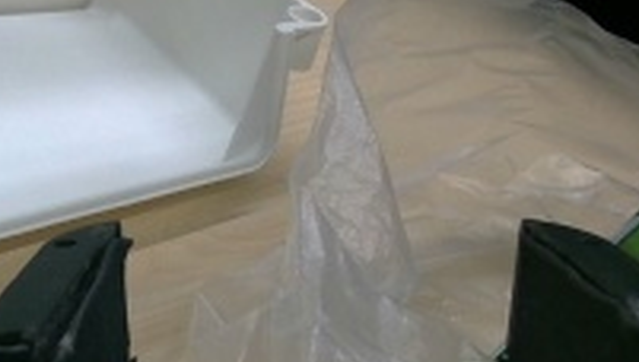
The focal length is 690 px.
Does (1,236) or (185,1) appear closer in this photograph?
(1,236)

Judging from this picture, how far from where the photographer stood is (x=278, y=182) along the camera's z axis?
348 mm

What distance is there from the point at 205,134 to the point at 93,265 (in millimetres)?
278

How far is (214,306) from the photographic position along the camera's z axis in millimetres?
254

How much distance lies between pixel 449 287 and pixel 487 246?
0.034 meters

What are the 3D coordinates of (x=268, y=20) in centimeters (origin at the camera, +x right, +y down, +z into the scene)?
(-2.5, -7.7, 33.7)

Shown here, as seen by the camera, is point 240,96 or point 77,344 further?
point 240,96

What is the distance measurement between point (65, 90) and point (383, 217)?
0.236m

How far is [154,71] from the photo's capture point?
1.300ft

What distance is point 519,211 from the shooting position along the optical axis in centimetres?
34.3

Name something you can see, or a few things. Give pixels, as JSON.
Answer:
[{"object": "clear plastic bag", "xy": [389, 315]}]

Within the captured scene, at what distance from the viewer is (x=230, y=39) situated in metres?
0.360

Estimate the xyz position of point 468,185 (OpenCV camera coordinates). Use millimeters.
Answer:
(72, 3, 342)

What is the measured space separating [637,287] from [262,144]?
246 mm

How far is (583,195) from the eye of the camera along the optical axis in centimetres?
33.9

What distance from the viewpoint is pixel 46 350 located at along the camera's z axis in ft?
0.225

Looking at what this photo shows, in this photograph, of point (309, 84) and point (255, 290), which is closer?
point (255, 290)

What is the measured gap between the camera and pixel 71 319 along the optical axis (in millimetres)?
76
